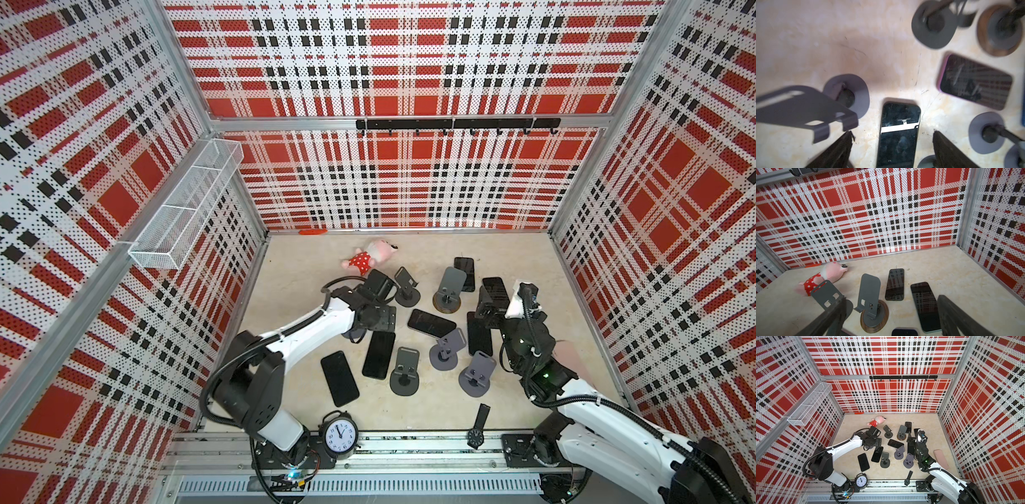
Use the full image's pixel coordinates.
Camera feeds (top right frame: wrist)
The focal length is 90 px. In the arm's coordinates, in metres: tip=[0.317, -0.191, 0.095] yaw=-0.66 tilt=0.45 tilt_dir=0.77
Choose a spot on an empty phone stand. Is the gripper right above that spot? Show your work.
Empty phone stand: at (803, 107)
Spot straight below the gripper: (888, 111)
Offset right in the picture ≈ -0.074 m
Offset up in the picture ≈ 0.034 m
Picture right, in the arm's axes = (cos(yaw), sin(yaw)) = (cos(-0.66), sin(-0.66)) = (0.790, -0.613)
Picture up, in the arm's axes = (-sin(yaw), cos(yaw)) = (0.613, 0.790)
Move = offset right × picture right + offset up × picture up = -0.074 × (0.790, -0.613) + 0.034 × (0.613, 0.790) = (-0.038, 0.072) m
Target = tip + move = (0.317, -0.191) + (-0.038, 0.072) = (0.279, -0.119) m
Length of the move = √((-0.038)² + 0.072²) = 0.081 m
Lined up (within 0.02 m)? 0.081 ≥ 0.02, so no
